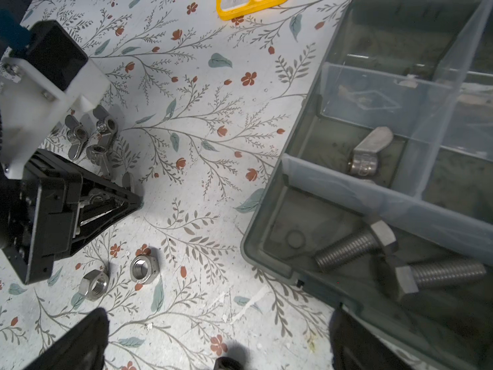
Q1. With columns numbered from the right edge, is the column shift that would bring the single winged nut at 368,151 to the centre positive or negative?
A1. positive

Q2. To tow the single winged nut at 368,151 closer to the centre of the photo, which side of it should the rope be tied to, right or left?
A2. left

